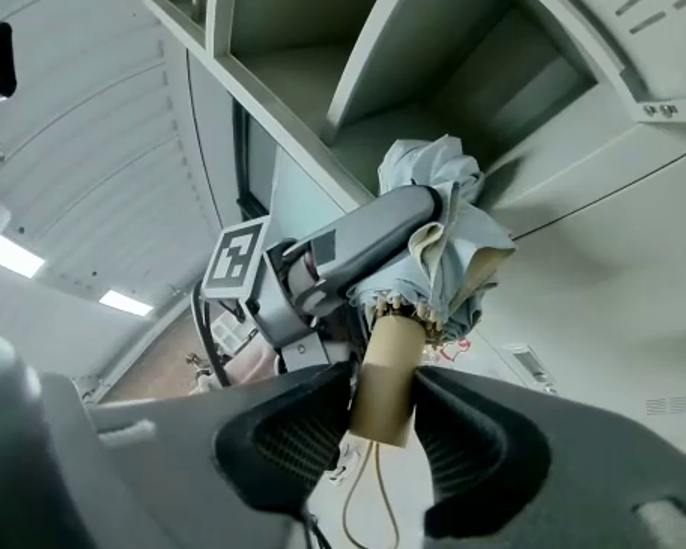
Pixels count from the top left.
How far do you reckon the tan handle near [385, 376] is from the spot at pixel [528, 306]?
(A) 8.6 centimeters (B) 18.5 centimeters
(B) 18.5 centimeters
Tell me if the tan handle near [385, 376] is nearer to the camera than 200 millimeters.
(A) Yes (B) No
(A) Yes
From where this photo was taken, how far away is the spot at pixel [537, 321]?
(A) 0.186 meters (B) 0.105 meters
(A) 0.186 meters
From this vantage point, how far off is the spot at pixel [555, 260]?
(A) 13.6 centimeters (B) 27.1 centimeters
(A) 13.6 centimeters
